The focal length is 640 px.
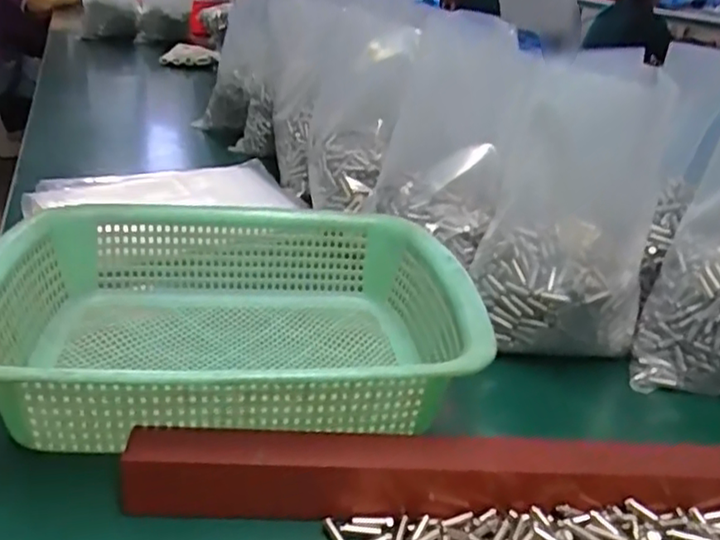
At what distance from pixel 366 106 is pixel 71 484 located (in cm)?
42.8

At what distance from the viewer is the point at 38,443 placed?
0.327 meters

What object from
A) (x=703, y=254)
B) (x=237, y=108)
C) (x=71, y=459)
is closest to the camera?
(x=71, y=459)

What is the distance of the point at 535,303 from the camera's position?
46.3 centimetres

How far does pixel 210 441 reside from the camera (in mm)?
326

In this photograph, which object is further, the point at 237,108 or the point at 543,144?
the point at 237,108

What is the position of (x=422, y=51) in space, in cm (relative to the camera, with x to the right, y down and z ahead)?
(5.0, -17.5, 51.4)

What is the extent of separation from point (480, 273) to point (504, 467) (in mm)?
181

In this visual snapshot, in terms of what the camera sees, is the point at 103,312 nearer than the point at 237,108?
Yes

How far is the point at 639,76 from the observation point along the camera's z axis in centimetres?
46.3

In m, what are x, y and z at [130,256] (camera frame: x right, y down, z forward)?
(-0.172, -0.010, 0.477)

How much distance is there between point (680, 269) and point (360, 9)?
1.738 ft

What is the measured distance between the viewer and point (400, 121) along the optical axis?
1.747 ft

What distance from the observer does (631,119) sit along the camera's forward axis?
19.02 inches

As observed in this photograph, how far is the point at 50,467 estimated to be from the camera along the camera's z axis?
329 mm

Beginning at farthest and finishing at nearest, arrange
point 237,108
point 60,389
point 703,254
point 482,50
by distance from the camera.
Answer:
point 237,108 > point 482,50 > point 703,254 > point 60,389

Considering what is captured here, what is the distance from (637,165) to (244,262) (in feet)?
1.033

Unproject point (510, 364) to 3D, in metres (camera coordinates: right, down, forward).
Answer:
(0.116, 0.073, 0.496)

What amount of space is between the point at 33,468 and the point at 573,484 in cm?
28.4

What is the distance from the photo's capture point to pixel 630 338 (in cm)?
49.7

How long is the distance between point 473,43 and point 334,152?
18.6cm

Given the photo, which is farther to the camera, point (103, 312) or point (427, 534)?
point (103, 312)

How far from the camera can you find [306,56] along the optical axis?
2.352 ft
